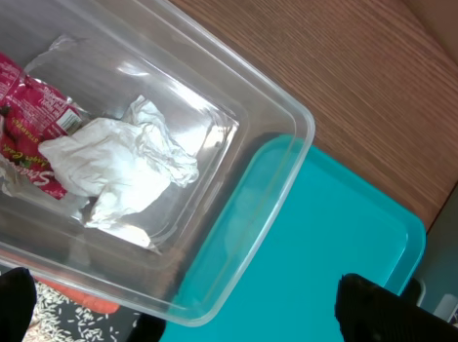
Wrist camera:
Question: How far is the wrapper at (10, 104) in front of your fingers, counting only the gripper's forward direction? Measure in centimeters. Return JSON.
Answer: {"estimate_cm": 17.1}

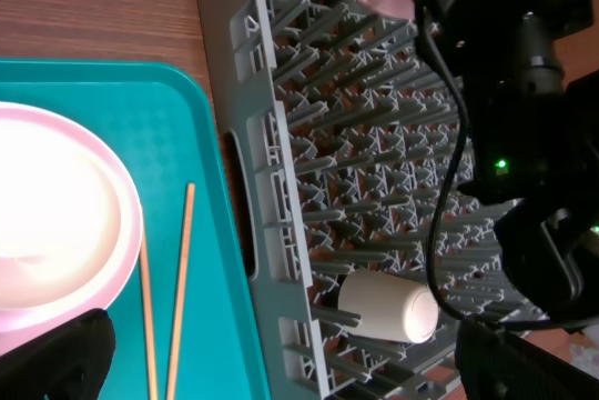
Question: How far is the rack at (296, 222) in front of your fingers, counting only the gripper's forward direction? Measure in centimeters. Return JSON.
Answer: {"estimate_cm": 19.5}

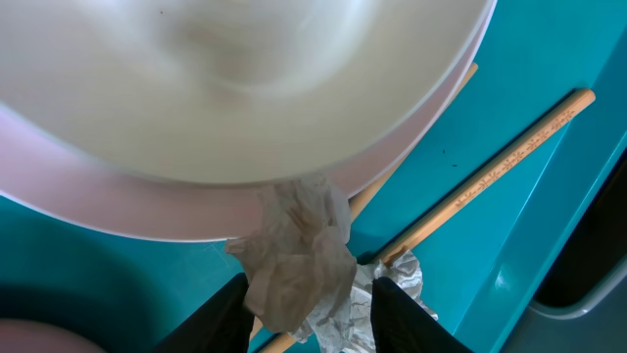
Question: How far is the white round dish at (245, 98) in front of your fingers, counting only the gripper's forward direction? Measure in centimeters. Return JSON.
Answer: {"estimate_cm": 4.2}

